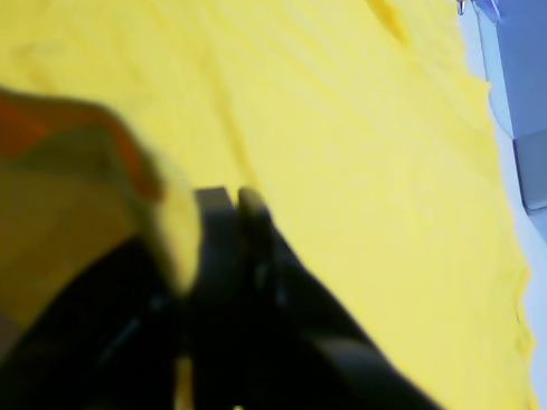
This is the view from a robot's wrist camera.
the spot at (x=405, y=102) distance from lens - 0.544 m.
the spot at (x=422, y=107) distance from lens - 0.566 m.
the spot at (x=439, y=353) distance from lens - 0.464 m.
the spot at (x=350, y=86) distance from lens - 0.476 m.
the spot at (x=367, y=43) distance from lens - 0.515 m.
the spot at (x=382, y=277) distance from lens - 0.435 m.
